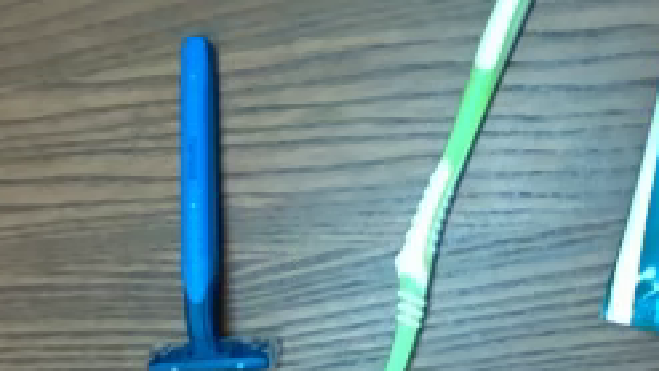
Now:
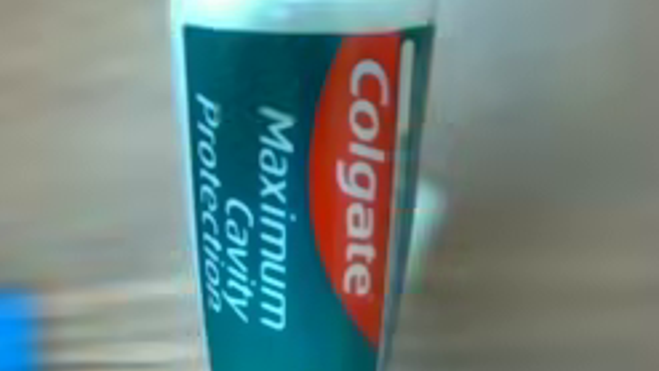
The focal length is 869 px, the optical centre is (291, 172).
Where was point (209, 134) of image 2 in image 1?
moved
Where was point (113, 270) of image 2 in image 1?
[305, 32]
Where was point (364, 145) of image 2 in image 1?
moved
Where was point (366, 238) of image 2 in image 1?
moved
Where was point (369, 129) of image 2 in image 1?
moved
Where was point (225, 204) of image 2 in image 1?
moved
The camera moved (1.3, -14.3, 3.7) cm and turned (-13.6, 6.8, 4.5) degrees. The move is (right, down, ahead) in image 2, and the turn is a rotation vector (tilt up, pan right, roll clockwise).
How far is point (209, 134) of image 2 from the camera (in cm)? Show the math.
Match in image 1: it moved, so can't triangulate
Depth: about 6.4 cm
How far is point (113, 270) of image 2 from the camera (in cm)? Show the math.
Match in image 1: (305, 32)
Lens distortion: small
Without the rotation = (305, 32) rotated by (13.6, -6.8, -4.5) degrees = (178, -191)
Disparity in y = -191 - 270 = -461 px
Pixels from centre = -191 - 172 = -363 px
Depth = (focal length * move down - pixels from centre * move ahead) / disparity = (869 * (-14.3) - (-363) * 3.7) / (-461) = (-12426.7 - (-1343.1)) / (-461) = -11083.6 / (-461) = 24.0 cm
